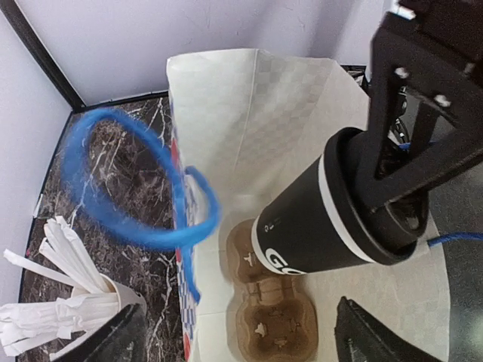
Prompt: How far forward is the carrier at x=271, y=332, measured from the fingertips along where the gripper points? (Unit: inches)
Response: 5.9 inches.

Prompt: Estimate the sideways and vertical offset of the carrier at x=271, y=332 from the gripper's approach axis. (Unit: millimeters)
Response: It's 49 millimeters right and 244 millimeters down in the gripper's frame.

